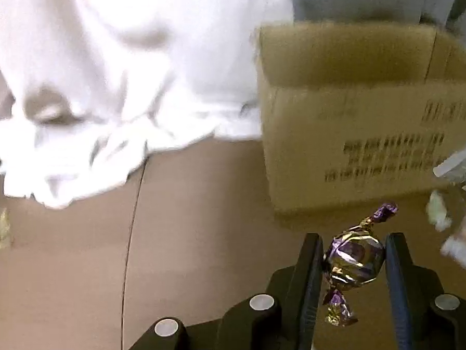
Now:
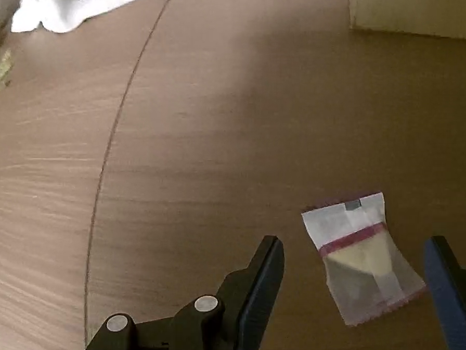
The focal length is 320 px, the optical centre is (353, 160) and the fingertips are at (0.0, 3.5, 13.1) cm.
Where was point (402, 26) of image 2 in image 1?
[308, 209]
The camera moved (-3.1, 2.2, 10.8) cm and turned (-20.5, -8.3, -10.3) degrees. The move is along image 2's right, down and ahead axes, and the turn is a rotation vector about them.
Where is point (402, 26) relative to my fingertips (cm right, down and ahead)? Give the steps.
In image 1: (308, 209)
Lens distortion: too large to triangulate
Estimated depth ≈ 21.6 cm
Right of the camera ≈ 3.6 cm
Down from the camera ≈ -9.7 cm
Offset = (right, down, depth) - fingertips = (3.6, -9.7, 21.6) - (0.0, 3.5, 13.1) = (3.6, -13.2, 8.5) cm
Would the fingertips close on that exact spot? no
